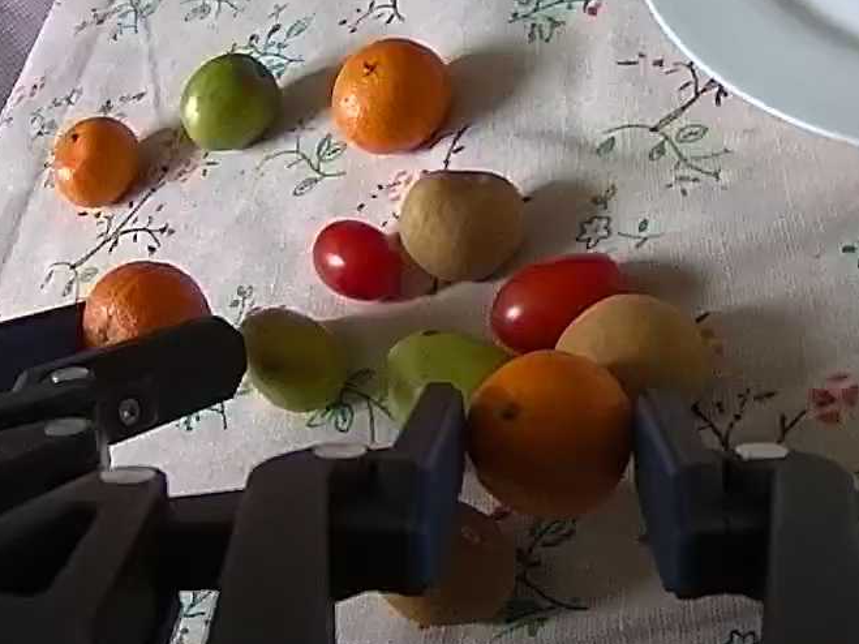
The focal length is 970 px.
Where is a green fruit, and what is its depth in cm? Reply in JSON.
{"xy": [232, 95], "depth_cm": 29.2}
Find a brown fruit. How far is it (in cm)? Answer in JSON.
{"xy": [479, 578], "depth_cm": 17.1}
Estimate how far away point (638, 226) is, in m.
0.23
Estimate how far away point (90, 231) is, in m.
0.31
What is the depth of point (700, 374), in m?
0.19
